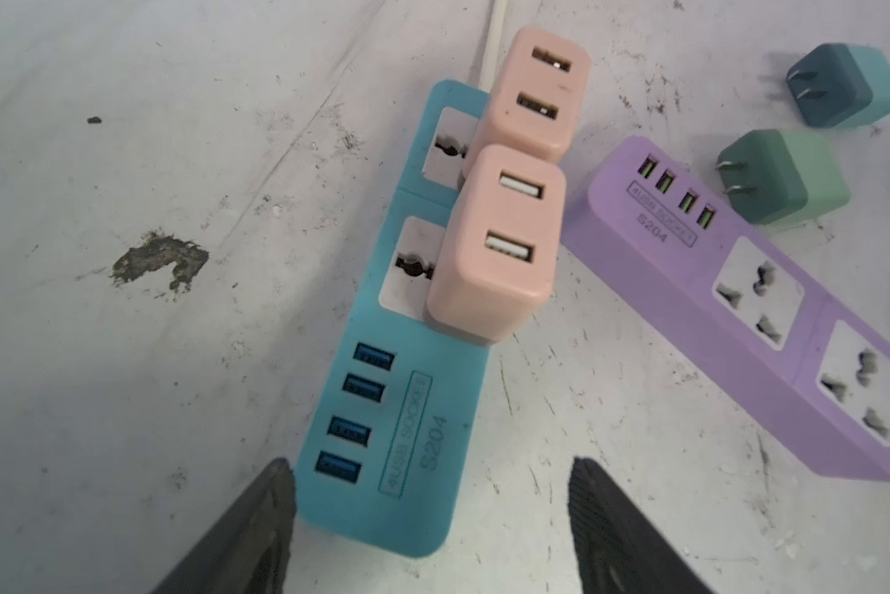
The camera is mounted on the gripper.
In a horizontally mirrored copy of this shot, the blue power strip at <379, 470> sits on which side of the purple power strip at <822, 380>, right or left?
Answer: Right.
If paper is unrolled rightward across the image from beyond both, which of the teal plug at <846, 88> or the blue power strip at <379, 470> vanishes under it second?
Answer: The teal plug.
If objects were handed over in order from the top of the image to the bottom, which of the purple power strip at <822, 380> or the teal plug would be handed over first?
Answer: The teal plug.
Ranked by vertical place in the image, with rank 1 nearest the top edge, which of the blue power strip at <379, 470> or the teal plug has the lower-numbered rank?
Answer: The teal plug.
Suppose a person claims the teal plug is closer to the lens than the blue power strip at <379, 470>. Is that person right or wrong?
Answer: Wrong.
